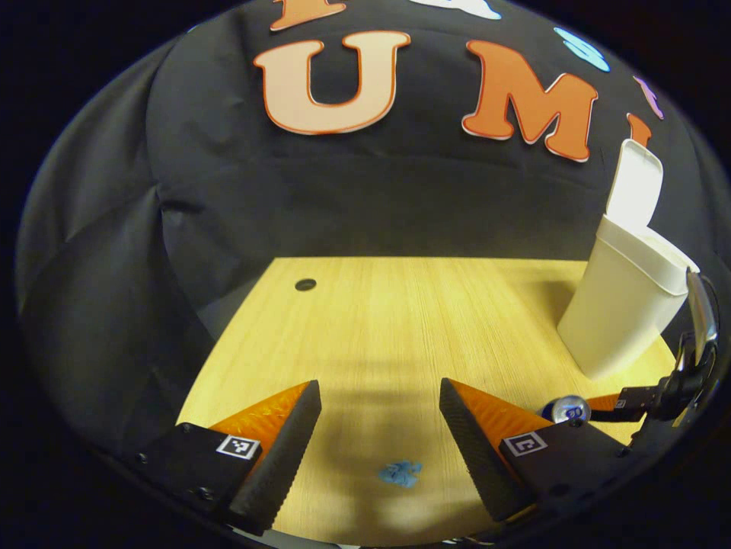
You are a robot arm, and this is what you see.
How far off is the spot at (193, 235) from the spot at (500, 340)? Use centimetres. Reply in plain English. Somewhere around 73.7 centimeters.
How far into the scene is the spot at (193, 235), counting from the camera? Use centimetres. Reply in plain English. The spot at (193, 235) sits about 51.6 centimeters away.
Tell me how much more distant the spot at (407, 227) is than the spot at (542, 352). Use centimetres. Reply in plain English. By about 26.1 centimeters.
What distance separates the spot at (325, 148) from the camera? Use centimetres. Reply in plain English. 45.4 centimeters or so.
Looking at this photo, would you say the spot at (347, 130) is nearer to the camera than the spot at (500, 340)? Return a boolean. false
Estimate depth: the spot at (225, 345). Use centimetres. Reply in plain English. The depth is 37.5 centimeters.
